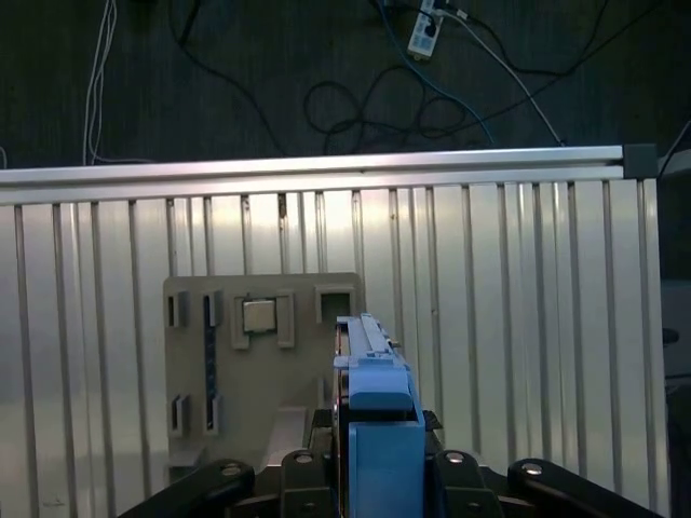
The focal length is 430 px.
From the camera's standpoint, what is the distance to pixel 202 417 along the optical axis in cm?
44.8

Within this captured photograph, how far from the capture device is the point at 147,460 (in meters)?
0.458

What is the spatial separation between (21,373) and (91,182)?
0.710 feet

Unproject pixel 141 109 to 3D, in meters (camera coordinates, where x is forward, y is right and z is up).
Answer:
(1.285, -0.611, 0.473)

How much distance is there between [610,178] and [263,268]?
0.396m

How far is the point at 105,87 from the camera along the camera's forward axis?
4.209ft

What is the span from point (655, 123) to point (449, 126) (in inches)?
26.33

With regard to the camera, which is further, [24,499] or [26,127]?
[26,127]

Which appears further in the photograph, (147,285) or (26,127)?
(26,127)

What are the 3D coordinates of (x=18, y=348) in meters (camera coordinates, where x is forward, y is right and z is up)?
(0.449, -0.345, -0.088)

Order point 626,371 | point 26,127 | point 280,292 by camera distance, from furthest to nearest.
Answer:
point 26,127 → point 626,371 → point 280,292

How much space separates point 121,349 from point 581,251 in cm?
51.2

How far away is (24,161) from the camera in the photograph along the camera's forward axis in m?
1.277

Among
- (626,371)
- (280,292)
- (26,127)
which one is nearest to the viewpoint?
(280,292)

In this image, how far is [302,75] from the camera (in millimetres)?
1300

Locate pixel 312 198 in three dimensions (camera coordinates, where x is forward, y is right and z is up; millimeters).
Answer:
(462, -34, 73)

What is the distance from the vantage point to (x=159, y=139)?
1285 mm

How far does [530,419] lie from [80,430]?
1.604 feet

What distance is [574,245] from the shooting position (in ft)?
1.562

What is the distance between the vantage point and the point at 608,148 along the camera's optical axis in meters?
0.472

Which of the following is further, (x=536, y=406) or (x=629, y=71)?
(x=629, y=71)

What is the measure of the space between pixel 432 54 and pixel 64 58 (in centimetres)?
112.3

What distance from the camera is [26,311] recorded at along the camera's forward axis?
0.453 m
